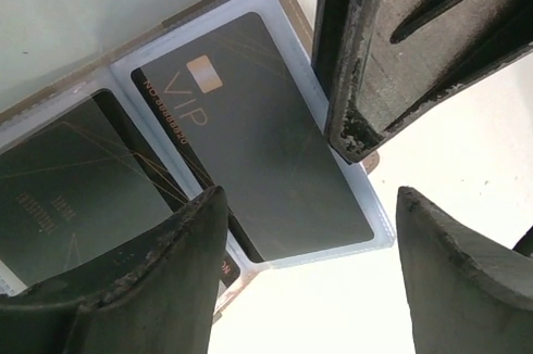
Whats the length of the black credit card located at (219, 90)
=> I'd guess 8.1 centimeters.
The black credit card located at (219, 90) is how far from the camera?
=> Roughly 14.7 centimeters from the viewpoint.
